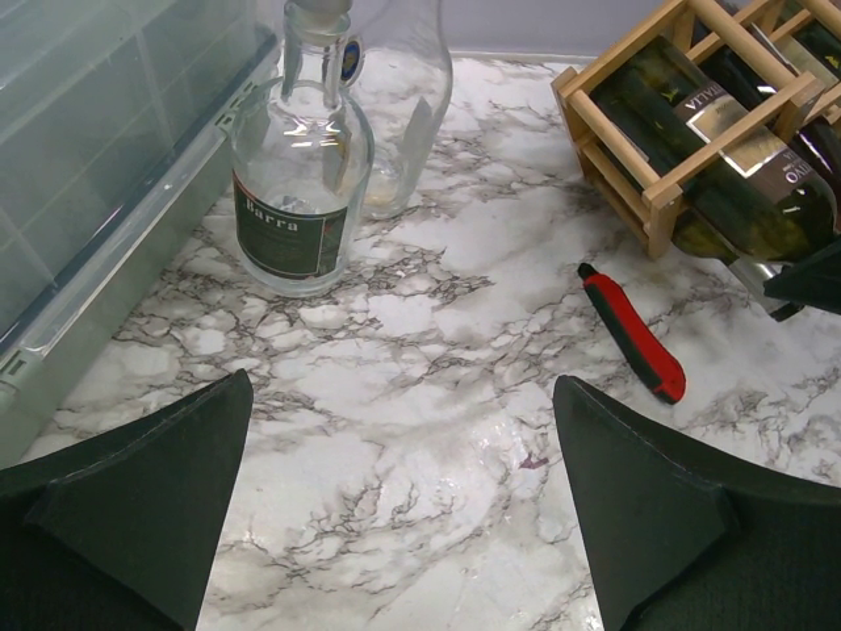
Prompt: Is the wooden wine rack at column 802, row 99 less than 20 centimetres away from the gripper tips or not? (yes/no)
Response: No

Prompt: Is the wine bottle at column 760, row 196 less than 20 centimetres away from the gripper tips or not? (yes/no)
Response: No

